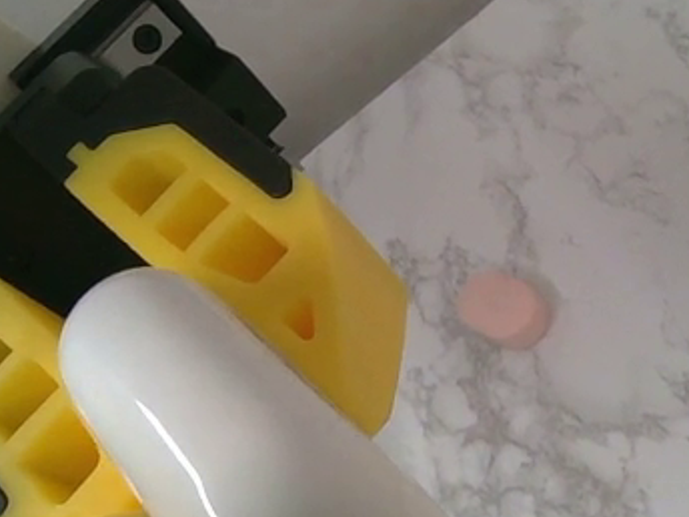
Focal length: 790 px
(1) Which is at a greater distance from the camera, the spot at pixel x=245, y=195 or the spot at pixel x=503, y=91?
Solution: the spot at pixel x=503, y=91
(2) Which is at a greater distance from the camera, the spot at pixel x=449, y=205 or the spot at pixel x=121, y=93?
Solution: the spot at pixel x=449, y=205
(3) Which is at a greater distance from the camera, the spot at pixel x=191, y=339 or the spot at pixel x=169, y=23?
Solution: the spot at pixel x=169, y=23
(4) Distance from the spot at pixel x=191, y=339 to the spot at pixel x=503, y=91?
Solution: About 555mm.
